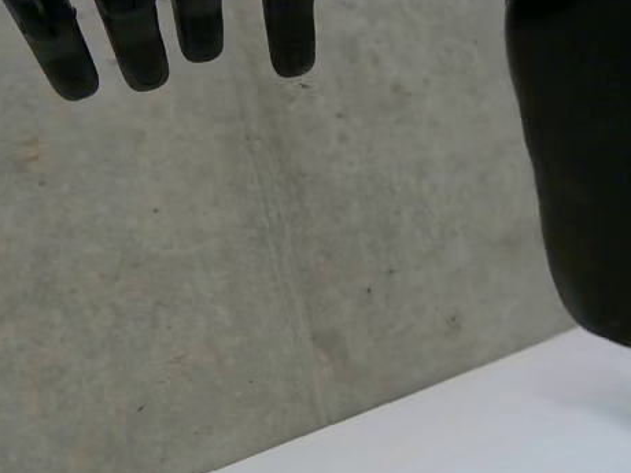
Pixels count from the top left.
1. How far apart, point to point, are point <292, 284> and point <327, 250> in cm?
Roughly 6 cm.
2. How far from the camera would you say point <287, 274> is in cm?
Roughly 67 cm.
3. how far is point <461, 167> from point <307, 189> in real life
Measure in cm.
Roughly 23 cm.
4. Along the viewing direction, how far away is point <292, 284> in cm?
Roughly 67 cm.
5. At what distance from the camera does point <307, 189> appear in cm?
Roughly 67 cm.
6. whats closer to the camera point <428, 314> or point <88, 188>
Point <88, 188>.
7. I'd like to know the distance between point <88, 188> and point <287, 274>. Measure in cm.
Roughly 25 cm.
